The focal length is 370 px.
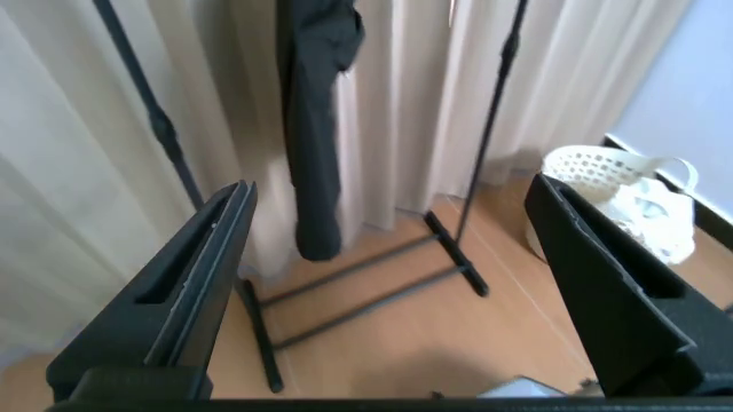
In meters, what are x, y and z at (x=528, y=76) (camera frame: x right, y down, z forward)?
(0.558, -0.435, 1.254)

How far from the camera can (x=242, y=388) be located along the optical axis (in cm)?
113.4

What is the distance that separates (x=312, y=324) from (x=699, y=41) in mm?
1688

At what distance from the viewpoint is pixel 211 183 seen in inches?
40.90

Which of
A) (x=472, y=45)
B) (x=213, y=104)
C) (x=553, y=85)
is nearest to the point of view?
(x=213, y=104)

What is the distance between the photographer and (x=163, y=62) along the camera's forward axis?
77.1cm

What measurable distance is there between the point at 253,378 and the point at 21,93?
0.93 m

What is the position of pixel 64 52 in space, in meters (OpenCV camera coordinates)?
(-0.544, -0.281, 0.681)

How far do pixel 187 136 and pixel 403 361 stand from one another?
0.90 meters

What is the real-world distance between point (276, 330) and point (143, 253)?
1.571 ft

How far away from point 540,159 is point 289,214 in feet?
3.80

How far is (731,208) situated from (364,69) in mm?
1478

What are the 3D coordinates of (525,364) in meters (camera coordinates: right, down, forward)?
(0.510, 0.500, 1.168)

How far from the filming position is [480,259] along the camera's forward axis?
4.686 feet

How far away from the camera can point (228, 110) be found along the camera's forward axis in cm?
87.3

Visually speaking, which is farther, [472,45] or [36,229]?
[472,45]

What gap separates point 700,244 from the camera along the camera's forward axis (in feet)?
4.77

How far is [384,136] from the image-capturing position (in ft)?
3.74

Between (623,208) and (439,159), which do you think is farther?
(439,159)

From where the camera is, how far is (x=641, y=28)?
1332 mm

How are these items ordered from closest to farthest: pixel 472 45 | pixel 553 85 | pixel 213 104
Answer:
pixel 213 104
pixel 472 45
pixel 553 85

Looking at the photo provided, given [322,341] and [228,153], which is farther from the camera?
[322,341]

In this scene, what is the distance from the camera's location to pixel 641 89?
1548 mm
